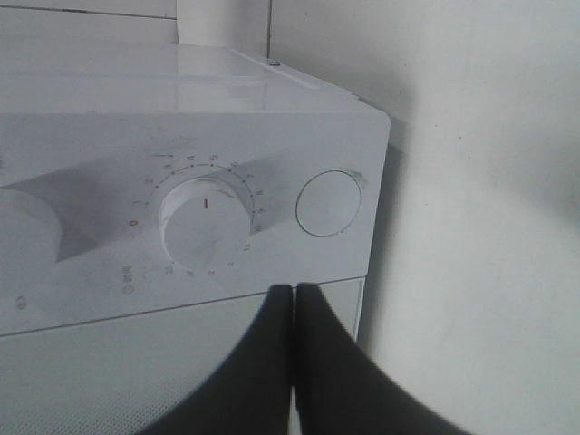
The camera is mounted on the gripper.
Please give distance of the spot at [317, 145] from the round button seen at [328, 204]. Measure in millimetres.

~31 mm

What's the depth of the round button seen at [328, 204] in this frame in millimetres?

~223 mm

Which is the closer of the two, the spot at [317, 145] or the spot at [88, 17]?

The spot at [317, 145]

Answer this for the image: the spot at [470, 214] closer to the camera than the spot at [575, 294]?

No

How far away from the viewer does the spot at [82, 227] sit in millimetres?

~185 mm

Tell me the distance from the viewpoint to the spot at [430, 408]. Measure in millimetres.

~233 mm

